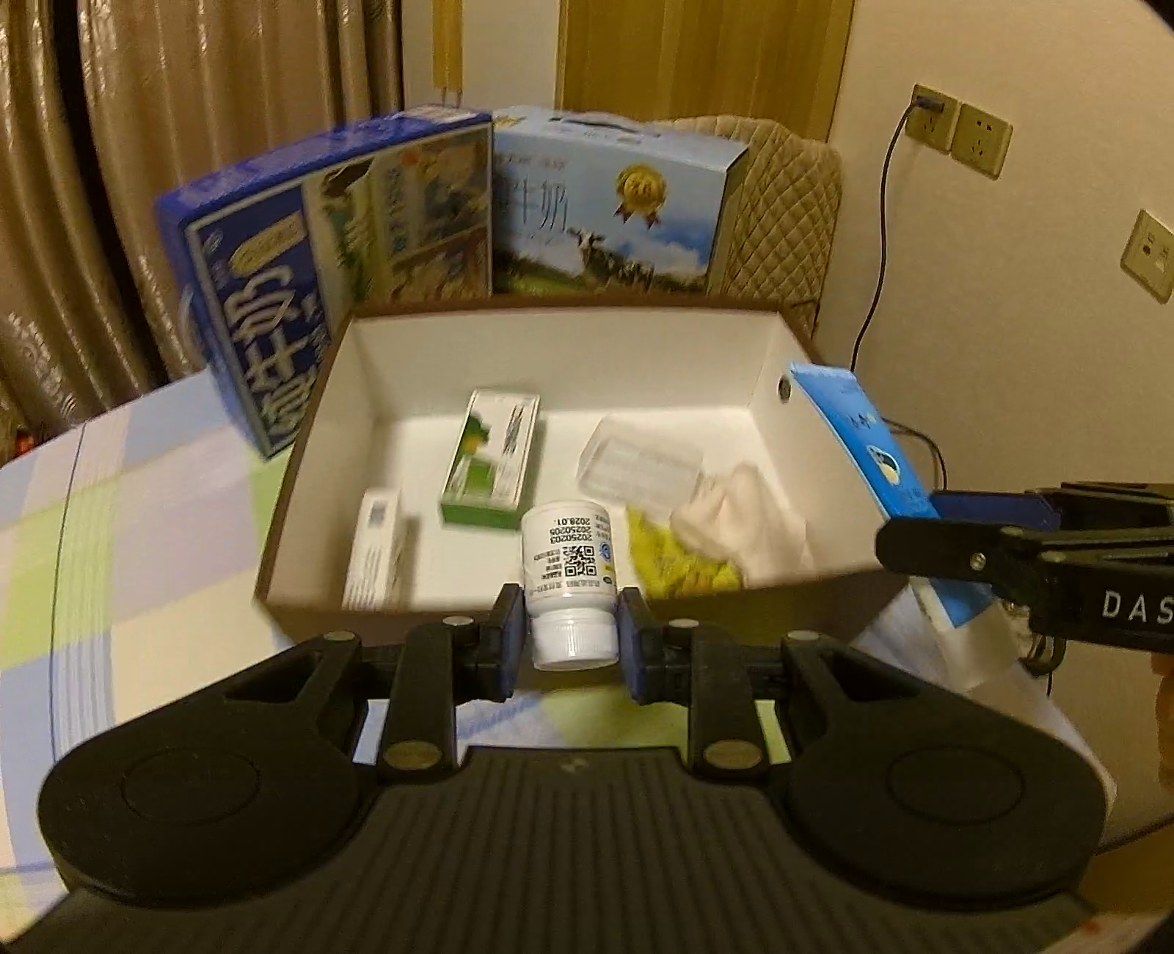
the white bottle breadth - 2.5 centimeters
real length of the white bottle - 4.6 centimeters
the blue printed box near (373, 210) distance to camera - 36.9 centimeters
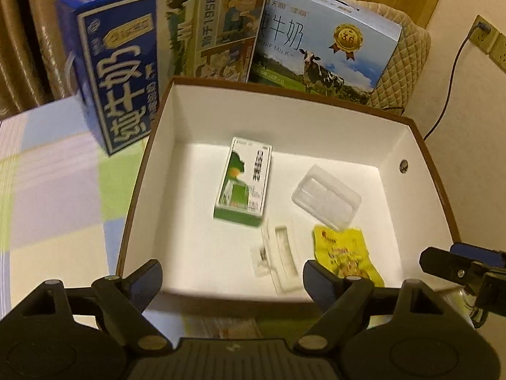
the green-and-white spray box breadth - 5.4 centimeters
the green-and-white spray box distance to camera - 32.9 centimeters
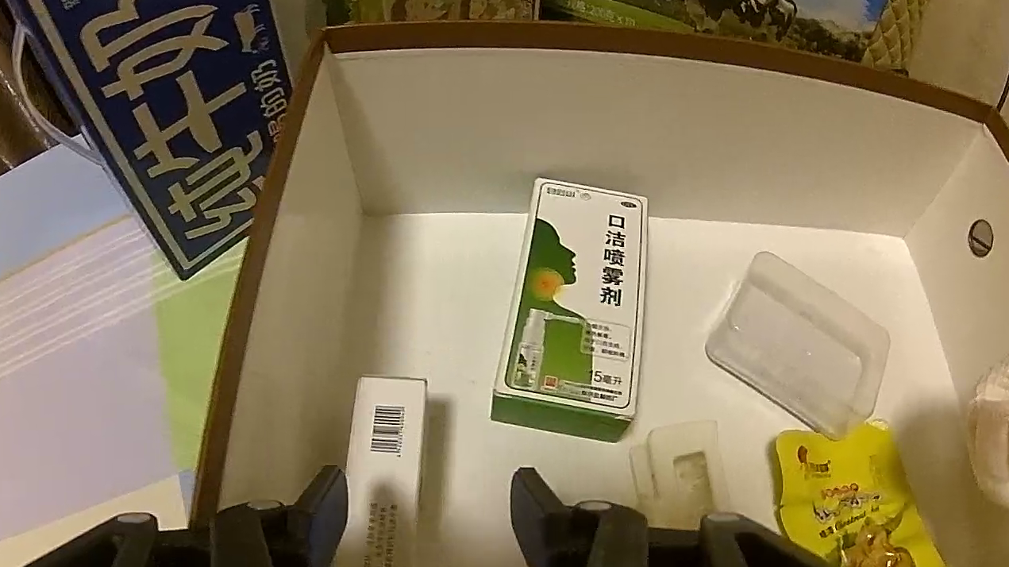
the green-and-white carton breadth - 5.5 centimeters
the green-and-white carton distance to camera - 23.5 centimeters
